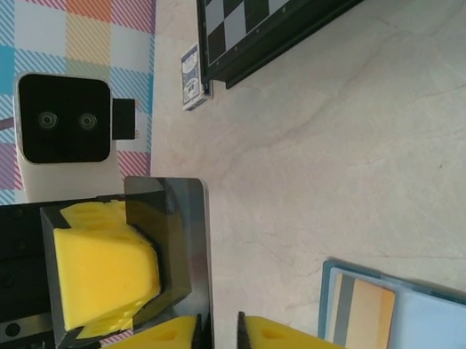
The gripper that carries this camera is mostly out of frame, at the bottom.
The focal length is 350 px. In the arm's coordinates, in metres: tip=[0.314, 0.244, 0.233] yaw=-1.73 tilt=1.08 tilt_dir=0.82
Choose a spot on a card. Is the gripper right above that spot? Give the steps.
Card: at (371, 313)
Going straight down, the gripper lands at: (219, 334)
Error right in the picture: about -0.102 m (as if seen from straight overhead; perspective puts the point's pixel right of the landing spot)
Error up in the picture: about -0.050 m (as if seen from straight overhead; perspective puts the point's pixel above the landing spot)
Picture right, in the arm's axes = (cos(yaw), sin(yaw)) = (cos(-1.73), sin(-1.73)) = (-0.159, -0.987)
Picture up, in the arm's axes = (-sin(yaw), cos(yaw)) = (0.987, -0.159)
Move = error right * picture right + error up * picture up = -0.102 * (-0.159, -0.987) + (-0.050) * (0.987, -0.159) = (-0.033, 0.109) m
Target = tip + move = (0.314, 0.244) + (-0.033, 0.109) = (0.281, 0.353) m
Distance to move = sqrt((-0.033)^2 + 0.109^2) = 0.114 m
Lined up (within 0.02 m)? 0.114 >= 0.02, so no
